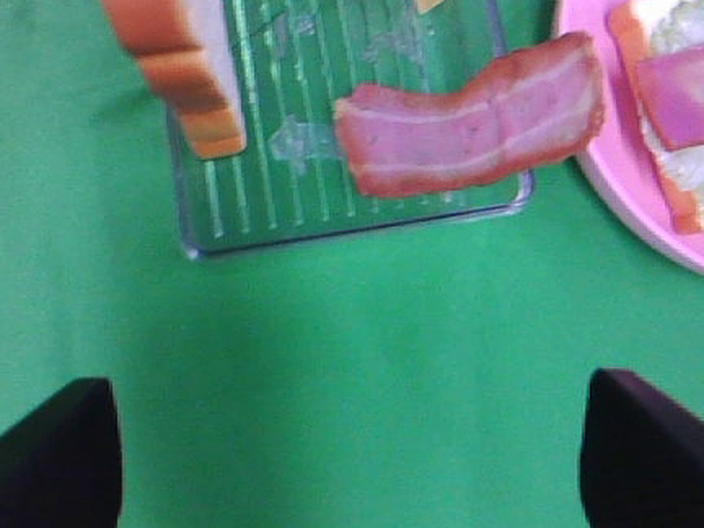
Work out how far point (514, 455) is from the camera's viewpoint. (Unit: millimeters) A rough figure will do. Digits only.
337
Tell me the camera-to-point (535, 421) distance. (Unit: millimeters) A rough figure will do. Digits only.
342
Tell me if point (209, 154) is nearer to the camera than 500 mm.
yes
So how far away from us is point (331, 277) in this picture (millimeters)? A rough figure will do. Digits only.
331
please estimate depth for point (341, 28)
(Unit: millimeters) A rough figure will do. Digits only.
349
